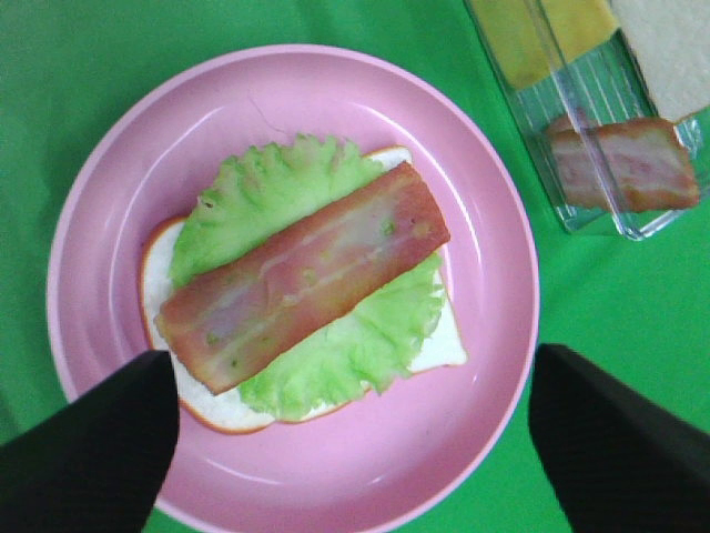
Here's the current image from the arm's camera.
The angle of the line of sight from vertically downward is 21°.
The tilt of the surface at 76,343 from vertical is 37°.
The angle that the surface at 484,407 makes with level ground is 62°.
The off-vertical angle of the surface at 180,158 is 70°.
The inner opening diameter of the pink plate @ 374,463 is 19.5 centimetres.
